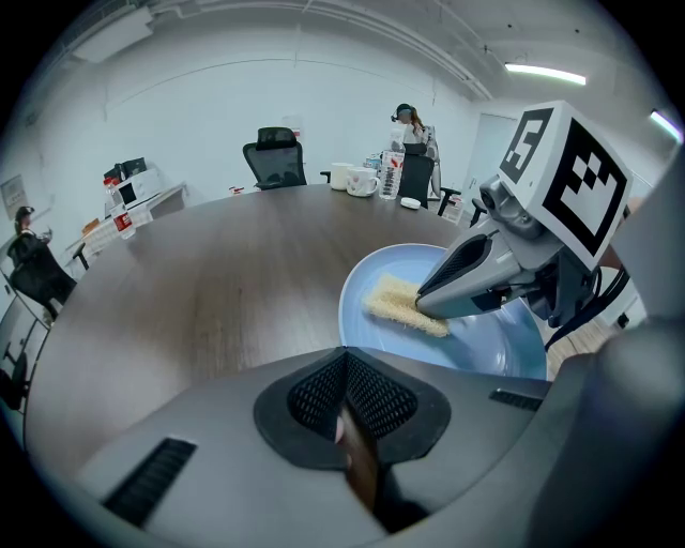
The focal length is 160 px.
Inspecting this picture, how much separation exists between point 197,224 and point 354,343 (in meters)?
0.495

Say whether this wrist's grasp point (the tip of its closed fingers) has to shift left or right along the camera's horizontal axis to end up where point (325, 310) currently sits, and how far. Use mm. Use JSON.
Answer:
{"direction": "left", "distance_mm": 29}

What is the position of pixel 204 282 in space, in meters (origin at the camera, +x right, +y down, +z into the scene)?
(-0.206, 0.015, 0.195)

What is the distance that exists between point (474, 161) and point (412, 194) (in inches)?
128.10

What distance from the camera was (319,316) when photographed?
0.172 m

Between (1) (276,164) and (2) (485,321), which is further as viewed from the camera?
(1) (276,164)

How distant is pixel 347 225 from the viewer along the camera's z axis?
13.58 inches

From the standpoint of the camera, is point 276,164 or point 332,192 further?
point 276,164

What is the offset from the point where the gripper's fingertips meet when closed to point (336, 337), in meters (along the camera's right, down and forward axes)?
(-0.016, 0.012, 0.044)

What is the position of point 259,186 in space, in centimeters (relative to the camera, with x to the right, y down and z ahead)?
(-53.7, -53.4, 88.2)

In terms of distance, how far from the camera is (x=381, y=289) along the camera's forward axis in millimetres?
171

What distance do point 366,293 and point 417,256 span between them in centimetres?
11.5

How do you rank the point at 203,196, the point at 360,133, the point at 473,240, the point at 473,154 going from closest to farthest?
the point at 473,240 < the point at 203,196 < the point at 360,133 < the point at 473,154

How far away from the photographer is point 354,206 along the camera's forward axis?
44.8cm

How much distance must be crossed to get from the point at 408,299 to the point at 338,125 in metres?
3.010

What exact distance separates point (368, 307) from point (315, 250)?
14.5cm

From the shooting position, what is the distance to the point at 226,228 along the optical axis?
0.320 metres

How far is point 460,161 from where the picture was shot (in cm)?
283.9

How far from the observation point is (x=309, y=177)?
2336 mm

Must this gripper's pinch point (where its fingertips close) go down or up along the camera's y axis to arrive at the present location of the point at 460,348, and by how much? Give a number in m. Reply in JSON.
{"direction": "down", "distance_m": 0.028}

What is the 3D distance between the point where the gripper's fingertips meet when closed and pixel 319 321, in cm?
6.6

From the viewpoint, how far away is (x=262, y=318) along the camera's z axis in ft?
0.535

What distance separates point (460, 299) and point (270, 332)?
0.578ft

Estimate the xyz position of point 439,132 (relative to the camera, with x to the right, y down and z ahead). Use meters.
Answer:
(1.875, -2.782, 2.351)

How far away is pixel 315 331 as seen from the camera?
158mm

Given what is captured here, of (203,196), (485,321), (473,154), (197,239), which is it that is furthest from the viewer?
(473,154)

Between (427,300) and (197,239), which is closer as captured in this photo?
(427,300)
